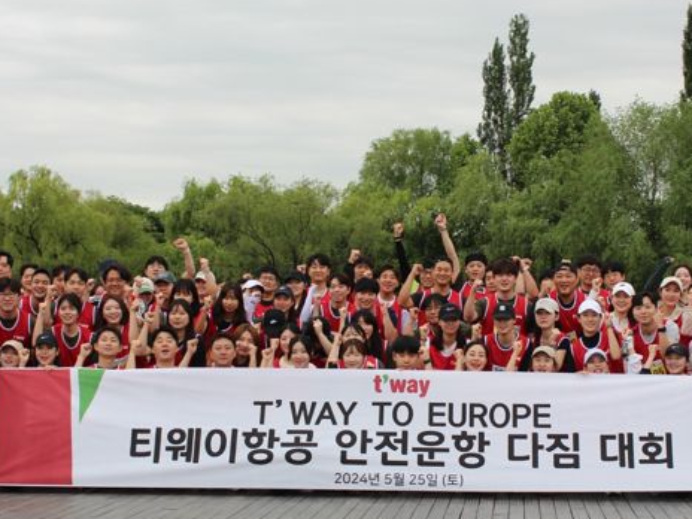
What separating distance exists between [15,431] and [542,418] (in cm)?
458

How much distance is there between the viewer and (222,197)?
56.7 m

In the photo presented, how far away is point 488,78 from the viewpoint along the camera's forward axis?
2433 inches

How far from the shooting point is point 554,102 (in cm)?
5900

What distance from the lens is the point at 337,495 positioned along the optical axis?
31.5 ft

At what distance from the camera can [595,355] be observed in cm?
965

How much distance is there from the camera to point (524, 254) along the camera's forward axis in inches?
1805

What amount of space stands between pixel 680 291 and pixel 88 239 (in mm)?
41830

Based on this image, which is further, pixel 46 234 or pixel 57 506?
pixel 46 234

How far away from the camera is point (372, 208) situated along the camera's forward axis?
58104 millimetres

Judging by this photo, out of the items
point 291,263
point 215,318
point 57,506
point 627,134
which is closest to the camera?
point 57,506

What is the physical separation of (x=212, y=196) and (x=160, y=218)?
200 inches

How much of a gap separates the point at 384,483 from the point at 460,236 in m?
42.3

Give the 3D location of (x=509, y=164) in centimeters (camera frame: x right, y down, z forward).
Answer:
(878, -509, 5961)

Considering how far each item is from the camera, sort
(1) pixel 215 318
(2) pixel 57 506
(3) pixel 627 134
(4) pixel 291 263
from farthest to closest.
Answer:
(4) pixel 291 263, (3) pixel 627 134, (1) pixel 215 318, (2) pixel 57 506

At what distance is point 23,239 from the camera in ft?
163

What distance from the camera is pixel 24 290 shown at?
1156 cm

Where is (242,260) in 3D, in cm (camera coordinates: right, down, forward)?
(-497, 3, 5422)

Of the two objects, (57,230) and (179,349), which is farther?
(57,230)

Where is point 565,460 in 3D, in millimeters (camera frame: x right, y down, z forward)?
(1849, 1687, 9348)

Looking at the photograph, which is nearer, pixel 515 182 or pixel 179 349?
pixel 179 349

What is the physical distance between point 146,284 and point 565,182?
3496 cm

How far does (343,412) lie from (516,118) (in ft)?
174
